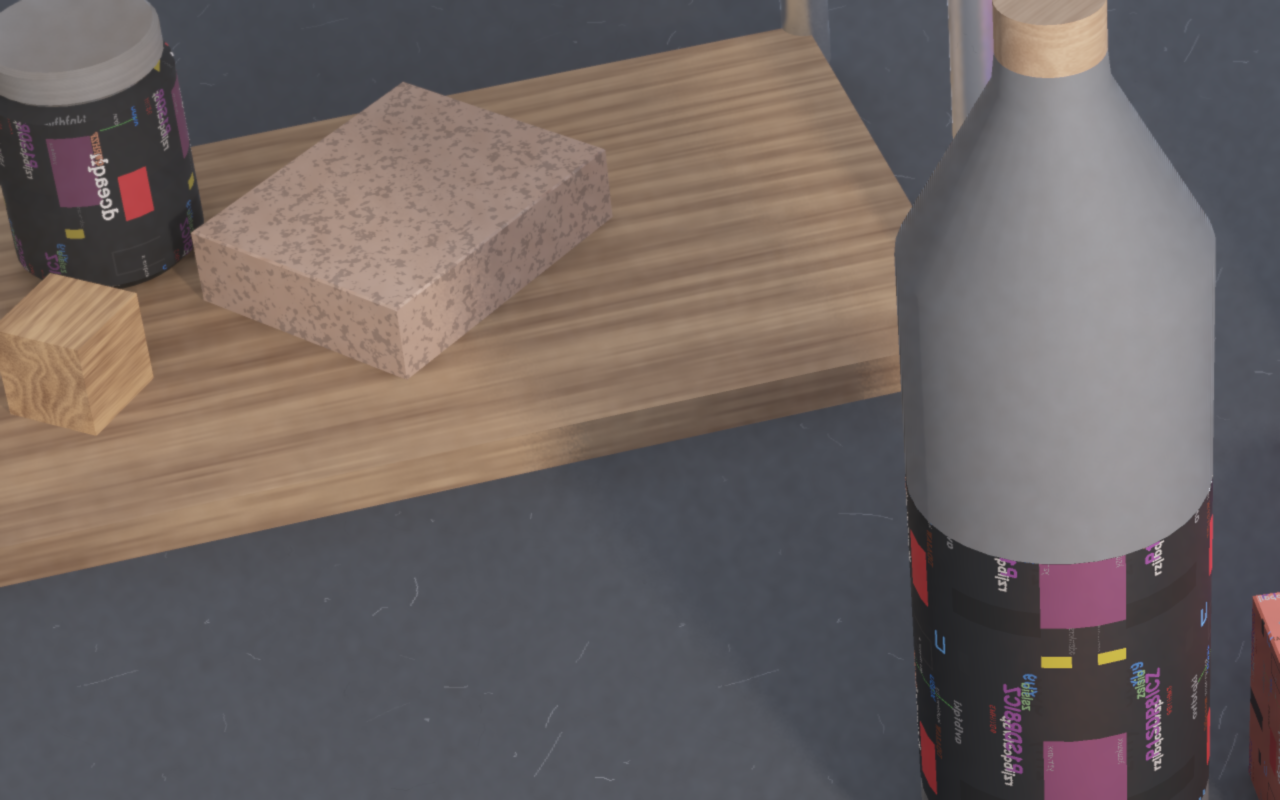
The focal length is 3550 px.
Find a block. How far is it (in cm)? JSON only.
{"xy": [73, 354], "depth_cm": 129.2}
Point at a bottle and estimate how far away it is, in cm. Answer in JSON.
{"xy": [1058, 436], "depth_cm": 96.2}
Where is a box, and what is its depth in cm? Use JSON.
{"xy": [403, 228], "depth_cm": 134.8}
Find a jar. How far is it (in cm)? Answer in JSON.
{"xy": [94, 142], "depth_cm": 134.4}
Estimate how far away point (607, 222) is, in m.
1.40
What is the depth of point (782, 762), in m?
1.16
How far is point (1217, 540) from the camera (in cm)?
123.5
